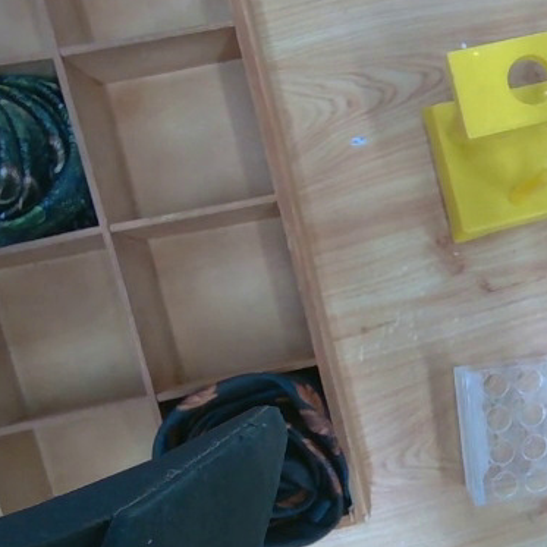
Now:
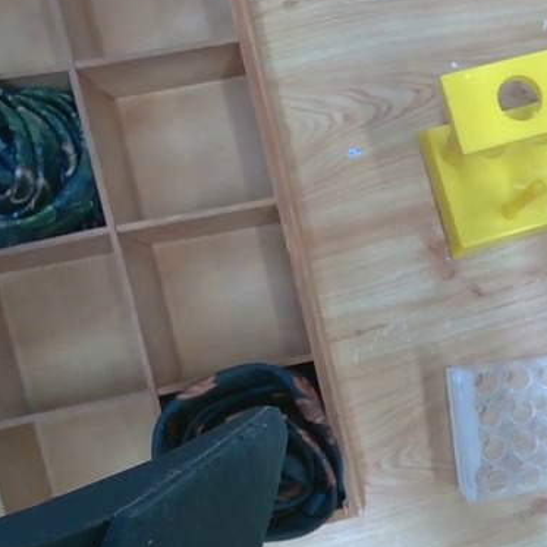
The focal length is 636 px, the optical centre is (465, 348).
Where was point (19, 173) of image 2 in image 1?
[5, 172]
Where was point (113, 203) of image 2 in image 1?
[105, 200]
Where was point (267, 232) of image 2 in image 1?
[267, 226]
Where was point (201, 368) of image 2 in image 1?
[201, 368]
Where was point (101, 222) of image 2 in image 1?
[94, 221]
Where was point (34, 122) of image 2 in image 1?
[18, 115]
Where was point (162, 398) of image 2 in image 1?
[162, 404]
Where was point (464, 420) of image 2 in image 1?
[472, 422]
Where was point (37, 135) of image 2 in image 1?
[22, 130]
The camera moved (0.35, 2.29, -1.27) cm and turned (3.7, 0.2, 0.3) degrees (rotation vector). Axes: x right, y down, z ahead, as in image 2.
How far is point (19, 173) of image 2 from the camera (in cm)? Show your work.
In image 1: (5, 172)
Lens distortion: too large to triangulate
Depth ~ 29.0 cm
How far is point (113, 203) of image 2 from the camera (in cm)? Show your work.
In image 1: (105, 200)
Lens distortion: small
Without the rotation = (105, 200) rotated by (-3.7, -0.2, -0.3) degrees = (106, 244)
Shift in y = 244 - 203 = 41 px
Pixels from centre = 244 - 348 = -104 px
Depth = (focal length * move down - pixels from centre * move ahead) / shift = (636 * 2.29 - (-104) * (-1.27)) / 41 = (1456.44 - 132.08) / 41 = 1324.36 / 41 = 32.3 cm
